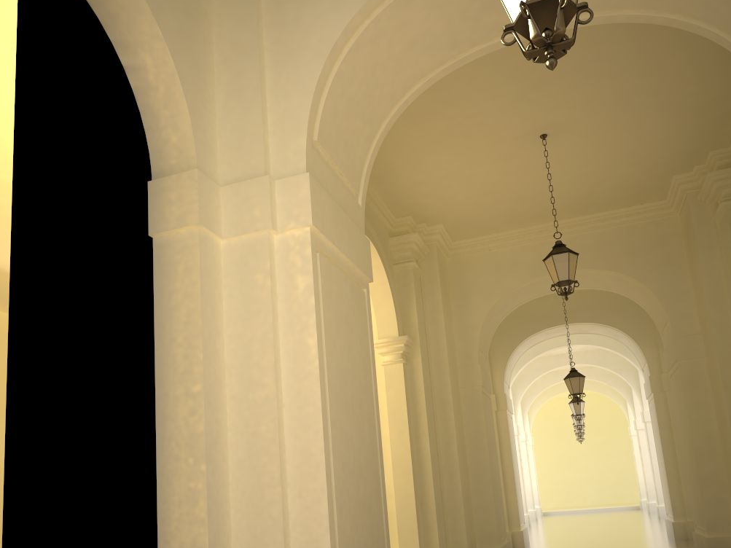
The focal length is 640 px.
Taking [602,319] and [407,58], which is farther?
[602,319]

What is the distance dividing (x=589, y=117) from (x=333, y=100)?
5315mm

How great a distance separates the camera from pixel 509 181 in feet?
36.6

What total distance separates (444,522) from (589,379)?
19.6m

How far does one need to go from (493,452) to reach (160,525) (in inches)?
386

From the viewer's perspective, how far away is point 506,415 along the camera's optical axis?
1654cm

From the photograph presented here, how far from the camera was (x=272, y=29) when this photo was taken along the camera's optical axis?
18.3ft

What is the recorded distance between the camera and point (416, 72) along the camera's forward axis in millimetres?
6310

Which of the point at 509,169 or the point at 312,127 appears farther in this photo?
the point at 509,169

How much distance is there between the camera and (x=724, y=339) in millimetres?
10505

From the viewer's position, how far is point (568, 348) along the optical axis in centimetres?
2367

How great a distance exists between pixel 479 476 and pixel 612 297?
23.1 feet

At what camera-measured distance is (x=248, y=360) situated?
463cm

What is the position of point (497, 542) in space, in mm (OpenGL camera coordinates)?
(2515, -5076, -11510)

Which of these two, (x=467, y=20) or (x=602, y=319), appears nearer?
(x=467, y=20)

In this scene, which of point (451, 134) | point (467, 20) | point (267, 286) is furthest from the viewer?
point (451, 134)

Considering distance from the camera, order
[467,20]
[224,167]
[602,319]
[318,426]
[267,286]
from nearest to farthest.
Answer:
[318,426]
[267,286]
[224,167]
[467,20]
[602,319]

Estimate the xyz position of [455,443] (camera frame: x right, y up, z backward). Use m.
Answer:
(1.65, -3.09, -11.38)

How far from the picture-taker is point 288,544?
165 inches

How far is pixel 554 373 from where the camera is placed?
28878 mm

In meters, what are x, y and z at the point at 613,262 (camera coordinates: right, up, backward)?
(4.77, 0.20, -12.48)

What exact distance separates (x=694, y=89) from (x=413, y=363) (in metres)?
5.82

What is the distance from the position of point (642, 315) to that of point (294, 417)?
13991 mm
